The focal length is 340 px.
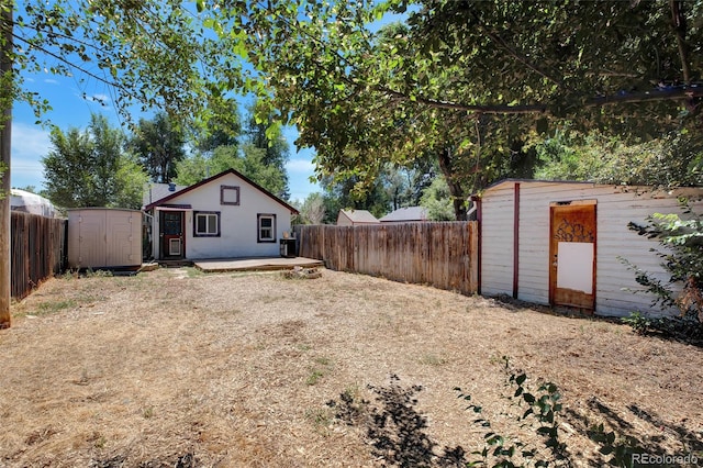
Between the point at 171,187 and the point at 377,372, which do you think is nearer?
the point at 377,372

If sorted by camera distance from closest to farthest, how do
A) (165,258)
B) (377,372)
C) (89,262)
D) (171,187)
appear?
(377,372) → (89,262) → (165,258) → (171,187)

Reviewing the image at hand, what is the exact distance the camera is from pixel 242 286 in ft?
30.3

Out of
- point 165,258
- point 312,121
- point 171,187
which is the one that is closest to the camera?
point 312,121

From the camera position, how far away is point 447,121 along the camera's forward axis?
10.4 feet

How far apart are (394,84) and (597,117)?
1.57 m

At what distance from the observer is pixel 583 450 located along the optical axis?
243 centimetres

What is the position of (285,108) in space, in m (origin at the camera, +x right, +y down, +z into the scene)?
(-0.51, -0.97, 2.61)

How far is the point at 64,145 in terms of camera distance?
15.9 metres

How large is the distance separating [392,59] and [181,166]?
29901 millimetres

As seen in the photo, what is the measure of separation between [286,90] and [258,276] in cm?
924

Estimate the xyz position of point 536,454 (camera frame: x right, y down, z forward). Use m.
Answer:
(1.28, 1.53, 2.36)

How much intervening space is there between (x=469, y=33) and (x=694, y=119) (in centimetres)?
146

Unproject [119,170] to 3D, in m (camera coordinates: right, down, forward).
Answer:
(-12.48, -3.39, 18.25)

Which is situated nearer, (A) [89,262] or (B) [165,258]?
(A) [89,262]

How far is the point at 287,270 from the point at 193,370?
27.9 feet

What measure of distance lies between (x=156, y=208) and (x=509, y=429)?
15127 mm

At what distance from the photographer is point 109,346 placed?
4398 mm

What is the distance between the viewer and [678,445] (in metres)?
2.47

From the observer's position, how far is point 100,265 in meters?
11.0

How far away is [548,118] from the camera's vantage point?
2.42 meters

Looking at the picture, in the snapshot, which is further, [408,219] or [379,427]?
[408,219]

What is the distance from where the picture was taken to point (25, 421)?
2.66 metres
